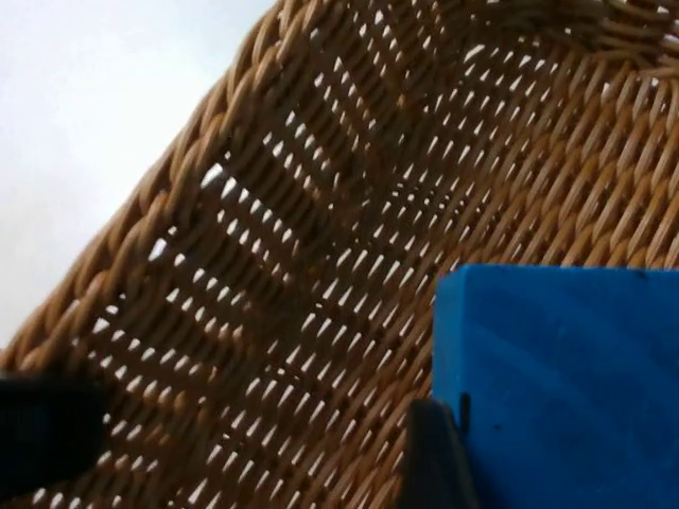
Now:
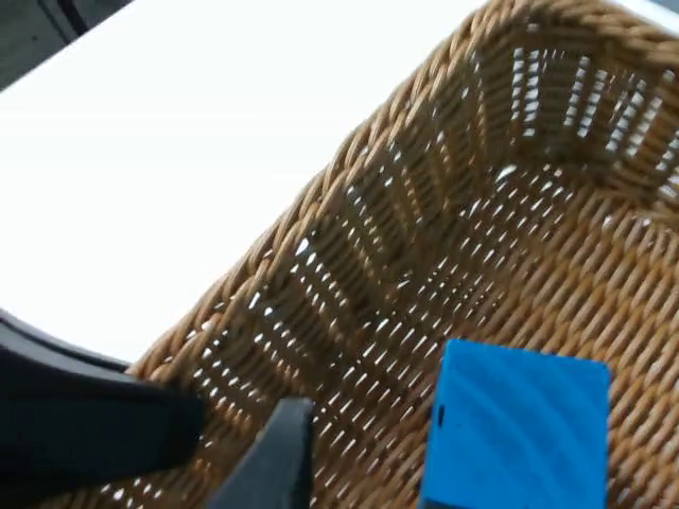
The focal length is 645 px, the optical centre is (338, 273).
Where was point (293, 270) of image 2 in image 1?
[202, 203]
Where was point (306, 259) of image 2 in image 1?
[221, 187]
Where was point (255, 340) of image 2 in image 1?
[168, 299]
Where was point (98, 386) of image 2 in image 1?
moved
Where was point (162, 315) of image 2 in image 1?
hidden
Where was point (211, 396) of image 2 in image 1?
[118, 377]
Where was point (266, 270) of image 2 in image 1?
[163, 207]
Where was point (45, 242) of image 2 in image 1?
out of view
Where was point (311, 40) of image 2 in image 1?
out of view
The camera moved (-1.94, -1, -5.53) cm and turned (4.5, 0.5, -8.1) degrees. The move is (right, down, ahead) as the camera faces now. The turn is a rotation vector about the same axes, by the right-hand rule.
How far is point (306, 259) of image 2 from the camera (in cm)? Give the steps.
Match in image 1: (221, 187)
Lens distortion: small
Corrected for the turn = (221, 187) rotated by (-4.5, -0.5, 8.1) degrees = (226, 222)
Disparity in x = 226 - 306 = -80 px
Pixels from centre = 226 - 338 = -112 px
Depth = (focal length * move right - pixels from centre * move ahead) / disparity = (645 * (-1.94) - (-112) * (-5.53)) / (-80) = (-1251.3 - 619.36) / (-80) = -1870.66 / (-80) = 23.4 cm
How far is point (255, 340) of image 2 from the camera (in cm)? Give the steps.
Match in image 1: (168, 299)
Lens distortion: small
Corrected for the turn = (168, 299) rotated by (-4.5, -0.5, 8.1) degrees = (156, 325)
Disparity in x = 156 - 255 = -99 px
Pixels from centre = 156 - 338 = -182 px
Depth = (focal length * move right - pixels from centre * move ahead) / disparity = (645 * (-1.94) - (-182) * (-5.53)) / (-99) = (-1251.3 - 1006.46) / (-99) = -2257.76 / (-99) = 22.8 cm
